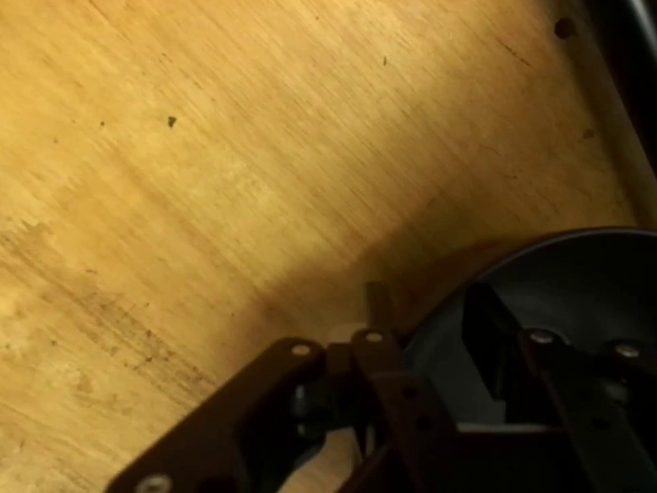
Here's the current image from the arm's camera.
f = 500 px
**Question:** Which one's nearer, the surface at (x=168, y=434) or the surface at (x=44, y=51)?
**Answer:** the surface at (x=168, y=434)

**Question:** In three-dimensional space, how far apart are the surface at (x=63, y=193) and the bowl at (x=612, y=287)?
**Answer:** approx. 236 mm

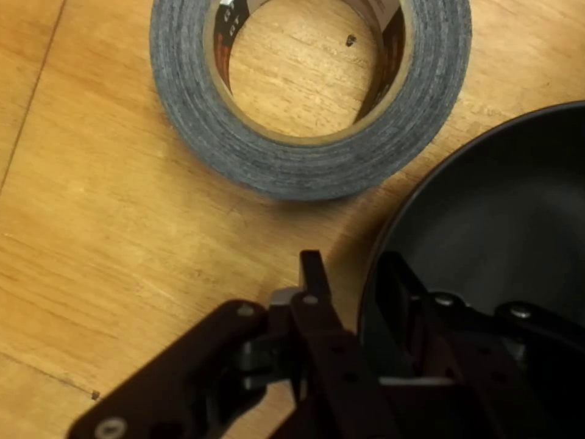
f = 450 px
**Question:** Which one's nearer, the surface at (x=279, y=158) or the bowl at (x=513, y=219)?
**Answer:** the surface at (x=279, y=158)

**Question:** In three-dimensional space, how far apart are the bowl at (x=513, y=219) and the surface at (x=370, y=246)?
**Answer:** approx. 68 mm

